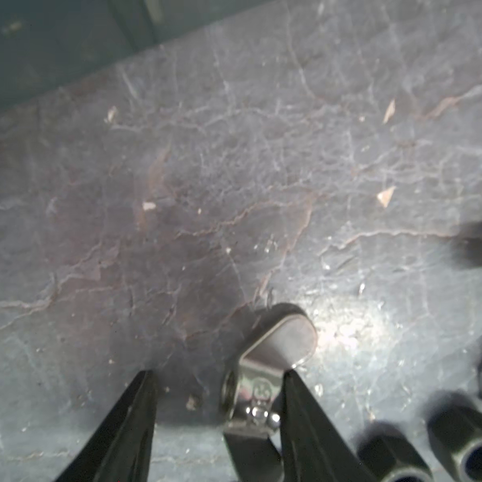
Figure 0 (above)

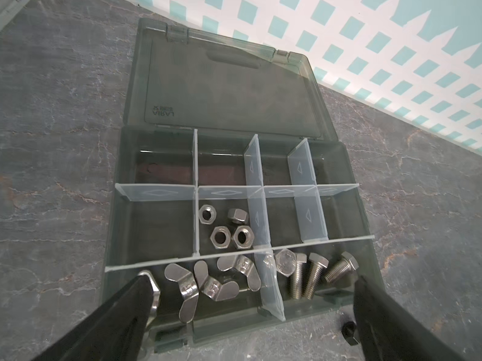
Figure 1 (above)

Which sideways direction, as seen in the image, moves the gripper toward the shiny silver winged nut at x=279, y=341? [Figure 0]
Right
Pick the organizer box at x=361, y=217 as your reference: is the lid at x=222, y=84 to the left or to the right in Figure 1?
Left
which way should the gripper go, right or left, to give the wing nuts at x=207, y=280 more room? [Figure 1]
Right
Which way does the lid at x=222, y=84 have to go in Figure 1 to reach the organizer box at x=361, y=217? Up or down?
Down
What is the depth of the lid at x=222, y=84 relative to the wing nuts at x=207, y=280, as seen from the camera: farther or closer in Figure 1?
Farther
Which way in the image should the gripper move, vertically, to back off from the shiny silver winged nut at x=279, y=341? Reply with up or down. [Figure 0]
Down
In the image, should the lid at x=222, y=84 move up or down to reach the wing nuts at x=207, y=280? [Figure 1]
Down
